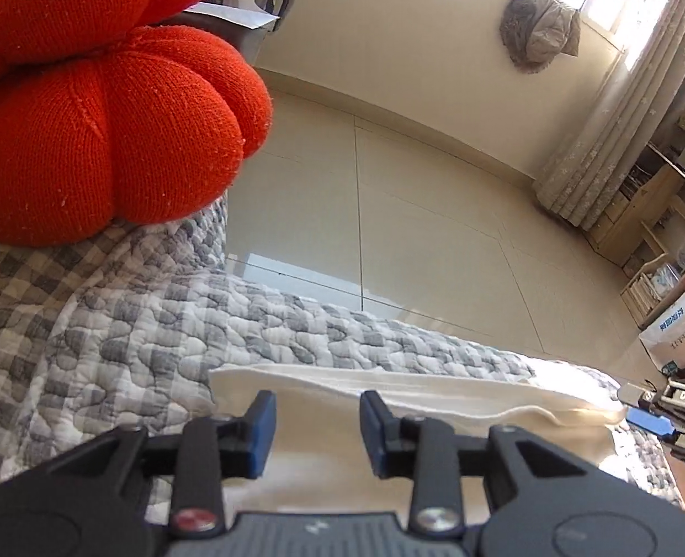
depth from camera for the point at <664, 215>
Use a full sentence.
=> The point at <664, 215> is at a depth of 72.6 in.
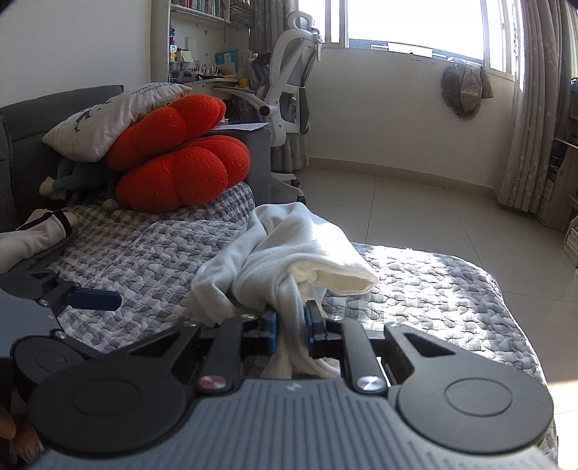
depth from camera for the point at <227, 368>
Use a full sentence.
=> The point at <227, 368> is at a depth of 2.5 in.
